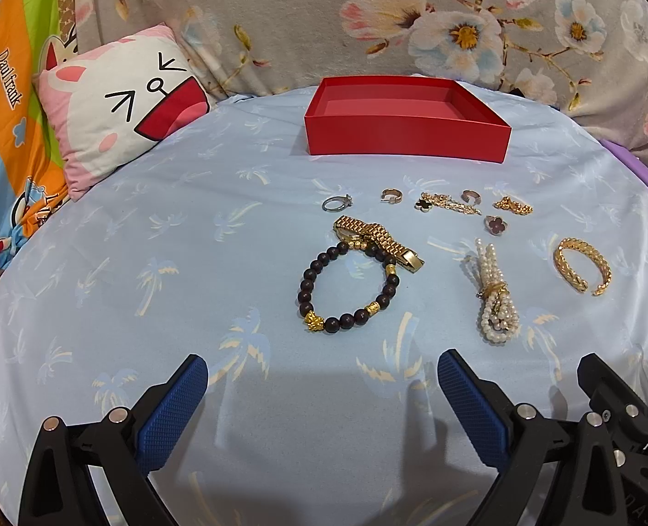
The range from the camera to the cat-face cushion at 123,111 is 0.364 m.
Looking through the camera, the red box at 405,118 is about 0.264 m away.
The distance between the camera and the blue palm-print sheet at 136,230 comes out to 0.239 m.
